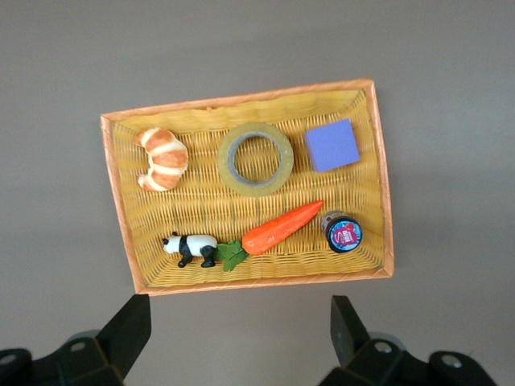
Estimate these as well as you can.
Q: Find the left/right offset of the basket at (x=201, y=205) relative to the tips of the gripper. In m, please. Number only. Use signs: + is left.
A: 0.087
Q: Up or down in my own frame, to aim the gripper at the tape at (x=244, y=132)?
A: up
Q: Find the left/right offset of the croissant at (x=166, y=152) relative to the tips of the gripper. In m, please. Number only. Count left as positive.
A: 0.128
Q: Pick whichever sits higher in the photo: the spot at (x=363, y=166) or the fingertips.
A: the spot at (x=363, y=166)
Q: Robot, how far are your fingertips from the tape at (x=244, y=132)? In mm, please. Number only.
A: 326
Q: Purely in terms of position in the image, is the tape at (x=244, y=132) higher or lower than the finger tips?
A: higher
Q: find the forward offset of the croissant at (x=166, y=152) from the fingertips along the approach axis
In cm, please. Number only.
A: 30.8
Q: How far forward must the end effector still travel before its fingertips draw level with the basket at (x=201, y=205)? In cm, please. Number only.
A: 35.7
